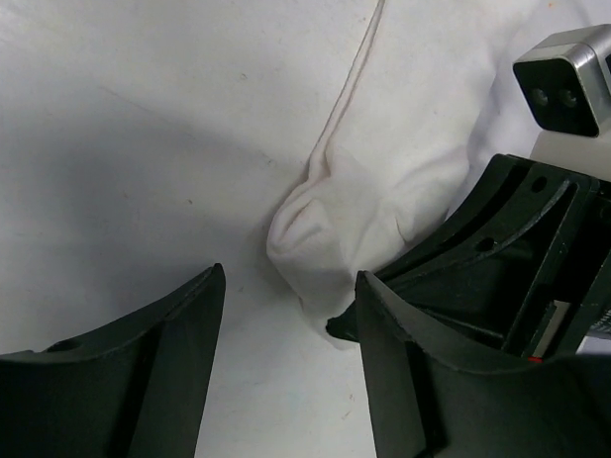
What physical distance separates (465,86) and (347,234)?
11.8 cm

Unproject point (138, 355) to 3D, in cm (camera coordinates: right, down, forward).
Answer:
(-3.2, 2.5, 7.4)

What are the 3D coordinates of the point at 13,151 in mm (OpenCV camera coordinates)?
(-80, -21, 105)

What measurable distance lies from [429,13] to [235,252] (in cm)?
14.5

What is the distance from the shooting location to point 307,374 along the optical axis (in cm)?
21.0

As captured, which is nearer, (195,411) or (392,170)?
(195,411)

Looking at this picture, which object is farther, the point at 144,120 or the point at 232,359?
the point at 232,359

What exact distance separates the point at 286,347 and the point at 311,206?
0.077m

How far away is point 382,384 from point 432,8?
0.174 meters

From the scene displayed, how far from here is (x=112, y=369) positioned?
0.064 m

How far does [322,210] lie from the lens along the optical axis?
6.40 inches

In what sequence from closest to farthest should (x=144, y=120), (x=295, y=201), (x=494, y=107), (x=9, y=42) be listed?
(x=9, y=42), (x=144, y=120), (x=295, y=201), (x=494, y=107)

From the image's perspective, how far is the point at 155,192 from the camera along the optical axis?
5.20 inches

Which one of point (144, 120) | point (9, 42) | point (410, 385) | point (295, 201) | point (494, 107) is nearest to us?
point (410, 385)

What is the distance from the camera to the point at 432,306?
17.9 centimetres

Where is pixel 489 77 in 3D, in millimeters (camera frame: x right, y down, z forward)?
(110, -90, 230)

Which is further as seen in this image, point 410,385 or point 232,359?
point 232,359

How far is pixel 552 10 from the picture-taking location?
0.817 feet

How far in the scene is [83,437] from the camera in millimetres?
61

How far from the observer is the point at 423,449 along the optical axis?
0.071 metres

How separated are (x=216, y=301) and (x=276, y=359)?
0.071 meters

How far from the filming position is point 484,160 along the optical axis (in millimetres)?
255

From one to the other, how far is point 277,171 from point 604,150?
0.142 m
